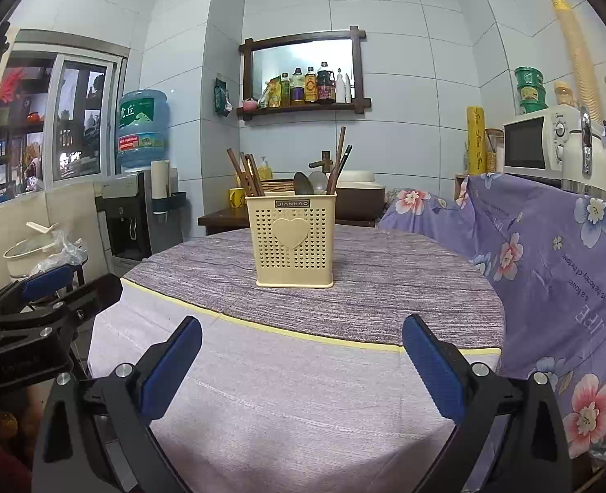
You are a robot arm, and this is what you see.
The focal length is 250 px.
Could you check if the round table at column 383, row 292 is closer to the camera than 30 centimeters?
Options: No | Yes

No

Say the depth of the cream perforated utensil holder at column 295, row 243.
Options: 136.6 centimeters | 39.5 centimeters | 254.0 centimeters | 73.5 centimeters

39.5 centimeters

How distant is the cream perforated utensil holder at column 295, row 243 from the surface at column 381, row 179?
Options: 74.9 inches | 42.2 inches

42.2 inches

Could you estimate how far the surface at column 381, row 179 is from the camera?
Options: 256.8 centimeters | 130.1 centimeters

130.1 centimeters

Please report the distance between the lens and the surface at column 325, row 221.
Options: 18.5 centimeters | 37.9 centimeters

37.9 centimeters

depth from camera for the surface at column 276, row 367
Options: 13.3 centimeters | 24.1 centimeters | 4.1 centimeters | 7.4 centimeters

24.1 centimeters

